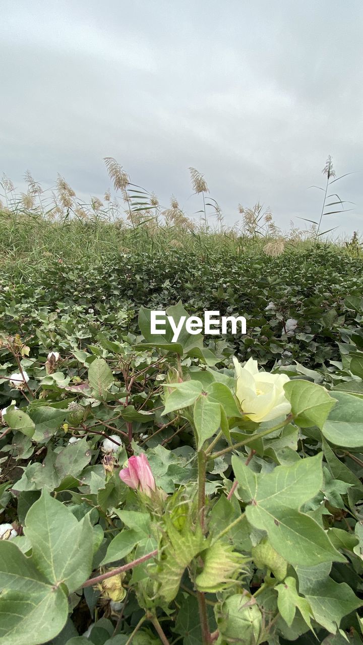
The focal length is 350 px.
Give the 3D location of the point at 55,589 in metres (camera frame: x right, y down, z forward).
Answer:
(-0.12, 0.25, 0.33)

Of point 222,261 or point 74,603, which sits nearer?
point 74,603

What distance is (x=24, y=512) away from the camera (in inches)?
22.2

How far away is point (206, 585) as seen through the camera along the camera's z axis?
0.94ft

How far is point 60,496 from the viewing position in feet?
2.00

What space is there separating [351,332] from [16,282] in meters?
2.47

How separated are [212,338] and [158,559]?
1419 millimetres

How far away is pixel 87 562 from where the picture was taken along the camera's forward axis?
331 mm

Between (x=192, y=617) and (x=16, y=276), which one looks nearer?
(x=192, y=617)

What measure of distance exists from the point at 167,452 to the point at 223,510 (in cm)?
23

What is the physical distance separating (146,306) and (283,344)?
3.93 feet

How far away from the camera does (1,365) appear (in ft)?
3.97

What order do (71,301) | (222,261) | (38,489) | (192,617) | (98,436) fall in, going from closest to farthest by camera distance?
(192,617) < (38,489) < (98,436) < (71,301) < (222,261)

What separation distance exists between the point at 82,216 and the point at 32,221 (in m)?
0.83

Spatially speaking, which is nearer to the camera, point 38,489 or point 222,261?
point 38,489

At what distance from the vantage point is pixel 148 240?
4.90m

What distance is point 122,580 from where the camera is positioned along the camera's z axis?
39 centimetres

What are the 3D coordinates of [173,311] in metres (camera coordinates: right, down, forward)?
(-0.02, -0.02, 0.66)

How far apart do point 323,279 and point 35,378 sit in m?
1.81

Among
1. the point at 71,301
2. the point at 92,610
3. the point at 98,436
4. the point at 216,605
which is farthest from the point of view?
the point at 71,301

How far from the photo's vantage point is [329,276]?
2.21 meters

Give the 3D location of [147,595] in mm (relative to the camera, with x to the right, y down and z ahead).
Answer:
(-32, 261, 330)

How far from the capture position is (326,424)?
1.31 ft
